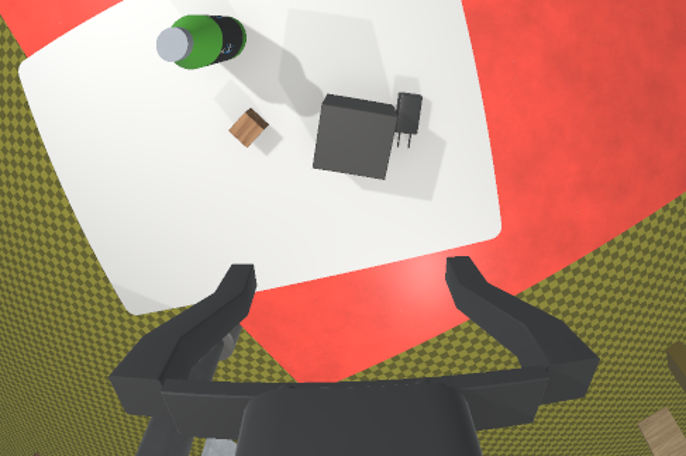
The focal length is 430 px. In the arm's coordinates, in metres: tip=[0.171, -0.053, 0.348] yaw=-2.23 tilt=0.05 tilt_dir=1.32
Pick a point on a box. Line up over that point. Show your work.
Box: at (355, 137)
Going straight down, the gripper lands at: (357, 124)
Gap right in the image ≈ -0.002 m
Gap up in the image ≈ -0.013 m
Image right, in the arm's axes = (cos(yaw), sin(yaw)) = (cos(-2.23), sin(-2.23)) = (-0.612, -0.790)
Image up, in the arm's axes = (-sin(yaw), cos(yaw)) = (0.790, -0.612)
Move = gap right × image right + gap up × image up = -0.002 × (-0.612, -0.790) + (-0.013) × (0.790, -0.612) = (-0.009, 0.010) m
New position = tip + move = (0.171, -0.053) + (-0.009, 0.010) = (0.162, -0.043) m
Distance to move = √((-0.009)² + 0.010²) = 0.013 m
Already lined up (within 0.02 m)? 0.013 < 0.02, so yes
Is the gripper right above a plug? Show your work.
Plug: at (407, 114)
Going straight down, the gripper lands at: (357, 124)
Gap right in the image ≈ 0.056 m
Gap up in the image ≈ -0.001 m
Image right, in the arm's axes = (cos(yaw), sin(yaw)) = (cos(-2.23), sin(-2.23)) = (-0.612, -0.790)
Image up, in the arm's axes = (-sin(yaw), cos(yaw)) = (0.790, -0.612)
Move = gap right × image right + gap up × image up = 0.056 × (-0.612, -0.790) + (-0.001) × (0.790, -0.612) = (-0.035, -0.044) m
New position = tip + move = (0.171, -0.053) + (-0.035, -0.044) = (0.136, -0.097) m
Distance to move = √((-0.035)² + (-0.044)²) = 0.056 m
Lined up (within 0.02 m)? 0.056 ≥ 0.02, so no
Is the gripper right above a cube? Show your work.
Cube: at (248, 127)
Going straight down, the gripper lands at: (357, 124)
Gap right in the image ≈ -0.124 m
Gap up in the image ≈ -0.007 m
Image right, in the arm's axes = (cos(yaw), sin(yaw)) = (cos(-2.23), sin(-2.23)) = (-0.612, -0.790)
Image up, in the arm's axes = (-sin(yaw), cos(yaw)) = (0.790, -0.612)
Move = gap right × image right + gap up × image up = -0.124 × (-0.612, -0.790) + (-0.007) × (0.790, -0.612) = (0.070, 0.102) m
New position = tip + move = (0.171, -0.053) + (0.070, 0.102) = (0.241, 0.049) m
Distance to move = √(0.070² + 0.102²) = 0.124 m
Lined up (within 0.02 m)? 0.124 ≥ 0.02, so no
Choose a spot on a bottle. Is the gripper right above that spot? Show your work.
Bottle: at (202, 41)
Going straight down, the gripper lands at: (357, 124)
Gap right in the image ≈ -0.133 m
Gap up in the image ≈ 0.095 m
Image right, in the arm's axes = (cos(yaw), sin(yaw)) = (cos(-2.23), sin(-2.23)) = (-0.612, -0.790)
Image up, in the arm's axes = (-sin(yaw), cos(yaw)) = (0.790, -0.612)
Move = gap right × image right + gap up × image up = -0.133 × (-0.612, -0.790) + 0.095 × (0.790, -0.612) = (0.156, 0.047) m
New position = tip + move = (0.171, -0.053) + (0.156, 0.047) = (0.327, -0.006) m
Distance to move = √(0.156² + 0.047²) = 0.163 m
Lined up (within 0.02 m)? 0.163 ≥ 0.02, so no
